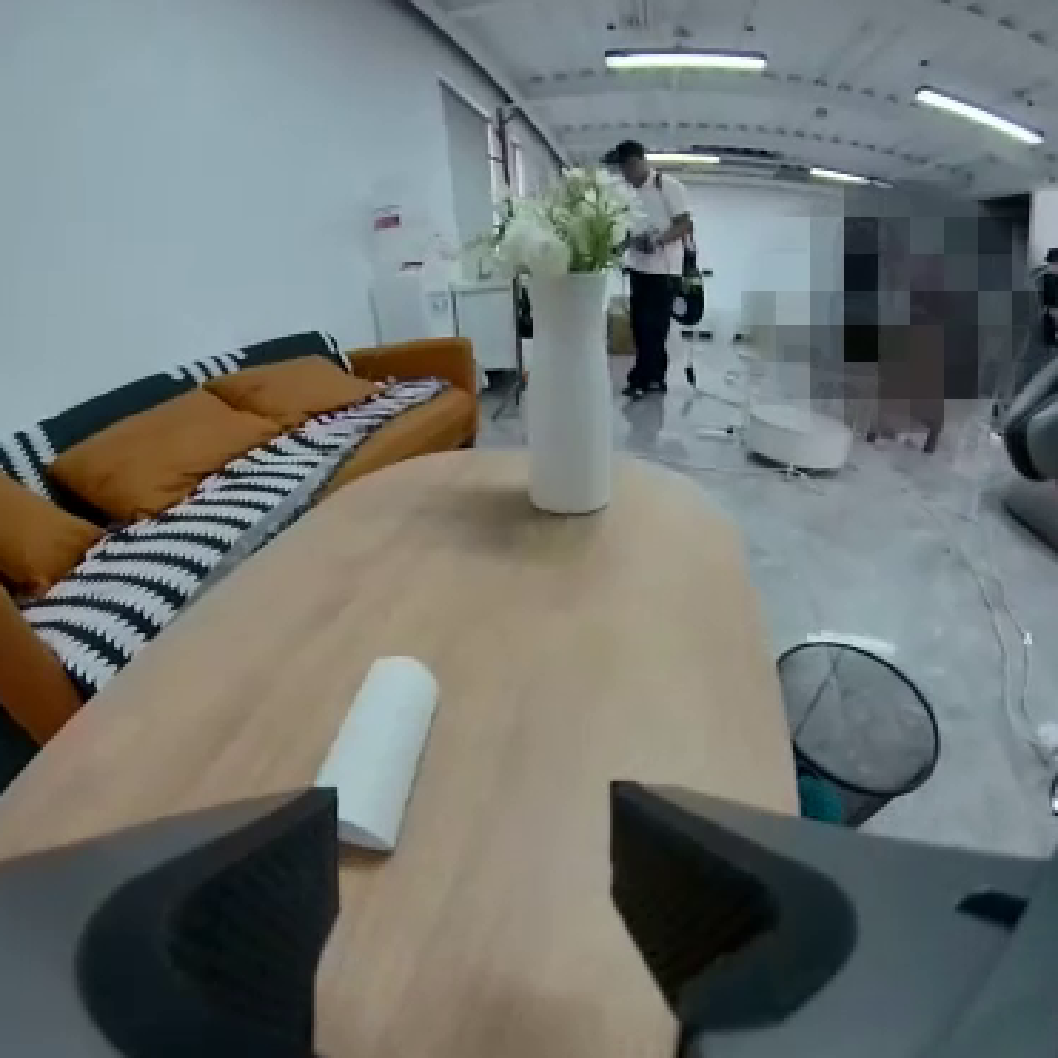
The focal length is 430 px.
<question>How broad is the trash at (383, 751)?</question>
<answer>2 inches</answer>
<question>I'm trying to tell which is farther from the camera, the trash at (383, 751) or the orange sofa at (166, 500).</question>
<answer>The orange sofa</answer>
